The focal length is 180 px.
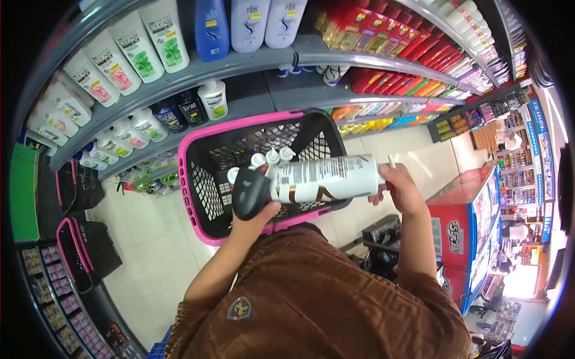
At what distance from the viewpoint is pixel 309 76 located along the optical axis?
2.575 ft

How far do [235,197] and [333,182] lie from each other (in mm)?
167

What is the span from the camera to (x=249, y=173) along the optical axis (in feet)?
0.990

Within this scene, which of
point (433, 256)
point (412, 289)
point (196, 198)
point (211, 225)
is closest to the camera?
point (412, 289)

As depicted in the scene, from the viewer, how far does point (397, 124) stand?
156.3 centimetres

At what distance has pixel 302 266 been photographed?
31.4 centimetres

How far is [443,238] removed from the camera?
146.5cm

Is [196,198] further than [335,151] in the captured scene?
No

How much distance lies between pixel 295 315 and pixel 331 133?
0.619 metres

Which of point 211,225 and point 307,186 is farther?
point 211,225

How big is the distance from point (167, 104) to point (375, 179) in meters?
0.587

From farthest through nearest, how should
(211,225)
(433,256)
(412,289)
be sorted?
(211,225)
(433,256)
(412,289)

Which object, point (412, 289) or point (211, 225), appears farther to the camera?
point (211, 225)

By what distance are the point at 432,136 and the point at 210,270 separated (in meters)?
2.881

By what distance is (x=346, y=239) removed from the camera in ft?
5.330

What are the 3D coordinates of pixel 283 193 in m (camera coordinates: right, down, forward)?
(-0.014, 0.007, 0.322)

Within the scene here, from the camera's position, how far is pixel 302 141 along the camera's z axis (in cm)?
84.9

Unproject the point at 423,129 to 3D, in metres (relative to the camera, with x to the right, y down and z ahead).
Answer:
(1.754, -0.797, 1.872)

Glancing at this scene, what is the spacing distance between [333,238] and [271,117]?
1287 millimetres

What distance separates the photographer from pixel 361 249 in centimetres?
144.9

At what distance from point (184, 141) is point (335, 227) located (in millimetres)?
1403

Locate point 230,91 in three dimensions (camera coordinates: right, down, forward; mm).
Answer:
(-248, -402, 642)

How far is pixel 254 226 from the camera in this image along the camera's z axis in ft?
1.077
